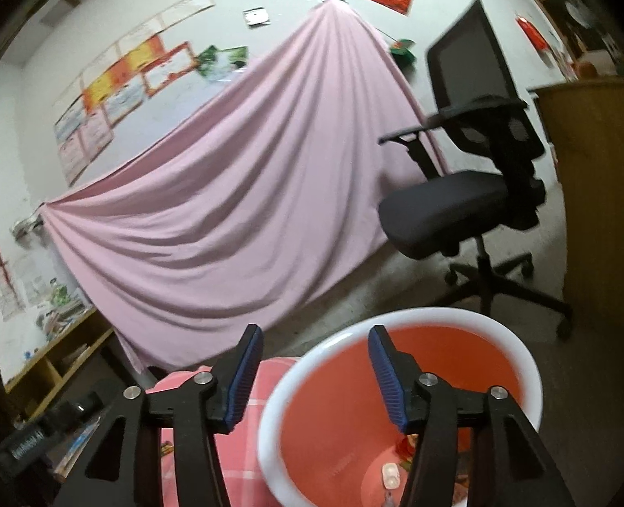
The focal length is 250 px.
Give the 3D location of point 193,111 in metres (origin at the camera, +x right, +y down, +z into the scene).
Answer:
(-0.497, -0.608, 0.854)

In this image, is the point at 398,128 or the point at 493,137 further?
the point at 398,128

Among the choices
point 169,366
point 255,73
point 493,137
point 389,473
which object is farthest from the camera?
point 169,366

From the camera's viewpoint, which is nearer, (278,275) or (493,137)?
(493,137)

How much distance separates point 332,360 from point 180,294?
88.1cm

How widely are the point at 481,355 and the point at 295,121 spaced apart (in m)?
0.98

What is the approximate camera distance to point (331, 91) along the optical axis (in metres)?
0.89

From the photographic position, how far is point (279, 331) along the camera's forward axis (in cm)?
113.6

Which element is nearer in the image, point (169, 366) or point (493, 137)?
point (493, 137)

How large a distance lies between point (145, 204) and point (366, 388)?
41.54 inches

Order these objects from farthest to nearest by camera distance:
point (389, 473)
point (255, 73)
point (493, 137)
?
point (255, 73) → point (493, 137) → point (389, 473)

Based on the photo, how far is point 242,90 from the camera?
0.85 meters

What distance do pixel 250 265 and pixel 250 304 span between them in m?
0.16

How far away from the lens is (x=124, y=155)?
0.86 metres

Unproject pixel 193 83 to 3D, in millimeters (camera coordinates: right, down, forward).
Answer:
(-530, -771, 843)

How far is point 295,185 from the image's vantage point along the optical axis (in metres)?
0.97

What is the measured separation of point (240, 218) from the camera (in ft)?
3.16

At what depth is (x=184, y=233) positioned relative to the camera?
3.063 feet

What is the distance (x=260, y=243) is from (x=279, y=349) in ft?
1.77

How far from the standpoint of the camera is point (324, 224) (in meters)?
0.98

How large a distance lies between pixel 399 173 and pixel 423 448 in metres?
1.05

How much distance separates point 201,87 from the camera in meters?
0.85

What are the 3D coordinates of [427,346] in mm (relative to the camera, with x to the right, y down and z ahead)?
(151, 120, 286)
